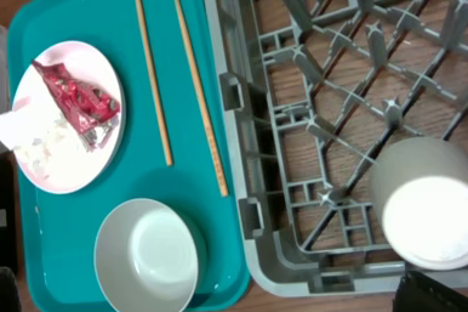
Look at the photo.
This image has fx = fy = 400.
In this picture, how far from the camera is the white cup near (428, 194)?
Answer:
20.5 centimetres.
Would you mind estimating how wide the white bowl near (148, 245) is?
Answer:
11.8 centimetres.
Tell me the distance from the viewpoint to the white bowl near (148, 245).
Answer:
42.6 centimetres.
